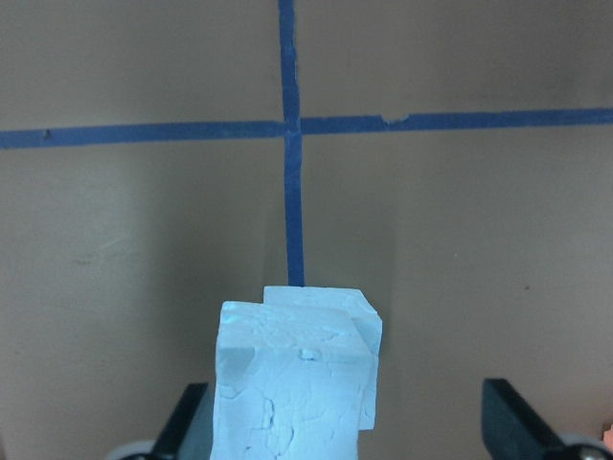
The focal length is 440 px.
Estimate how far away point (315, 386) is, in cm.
19.7
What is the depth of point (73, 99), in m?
0.267
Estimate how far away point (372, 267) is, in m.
0.299
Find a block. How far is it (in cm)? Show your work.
Position in the image: (292, 364)
Edge pixels: (216, 380), (365, 387)
Size in the image = sqrt((365 - 216)**2 + (387 - 380)**2) = 149 px
Real size ~ 6.6 cm
Distance = focal length * real size / size in the image = 440 * 6.6 / 149 = 19.5 cm
